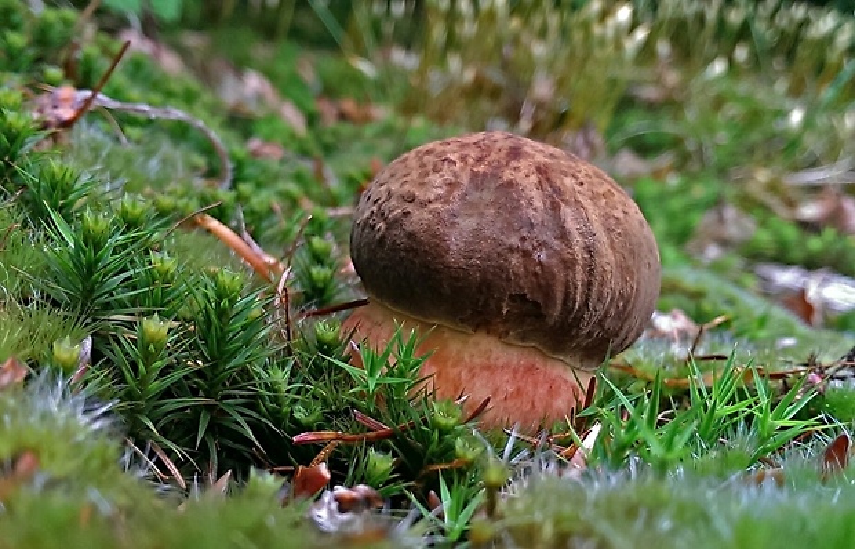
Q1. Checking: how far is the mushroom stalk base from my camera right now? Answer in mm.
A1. 202 mm

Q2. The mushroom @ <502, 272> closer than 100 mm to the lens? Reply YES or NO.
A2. NO

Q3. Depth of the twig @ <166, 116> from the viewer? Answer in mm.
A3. 275 mm

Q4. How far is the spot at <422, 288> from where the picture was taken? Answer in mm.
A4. 200 mm

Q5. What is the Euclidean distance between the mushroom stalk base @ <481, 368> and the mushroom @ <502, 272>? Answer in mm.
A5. 19 mm

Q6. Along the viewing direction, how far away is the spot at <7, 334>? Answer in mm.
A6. 171 mm

